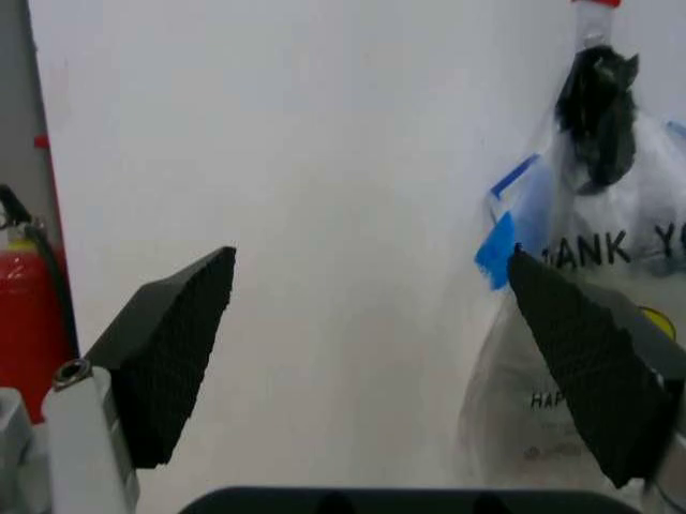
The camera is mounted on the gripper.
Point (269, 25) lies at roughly 47.8 cm from the camera.
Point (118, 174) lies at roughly 53.7 cm from the camera.
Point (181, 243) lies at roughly 54.3 cm from the camera.
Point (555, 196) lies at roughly 41.8 cm from the camera.
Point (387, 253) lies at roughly 50.9 cm from the camera.
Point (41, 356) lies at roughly 58.7 cm from the camera.
